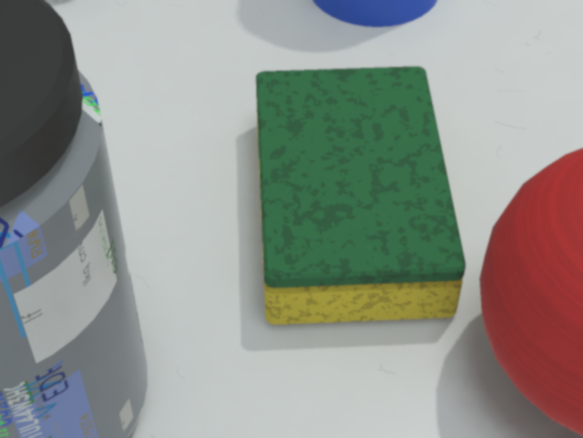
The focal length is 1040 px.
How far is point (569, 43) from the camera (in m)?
0.390
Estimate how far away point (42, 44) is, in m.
0.202
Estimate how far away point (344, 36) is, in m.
0.393
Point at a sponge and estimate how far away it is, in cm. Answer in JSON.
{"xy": [354, 197], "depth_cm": 30.6}
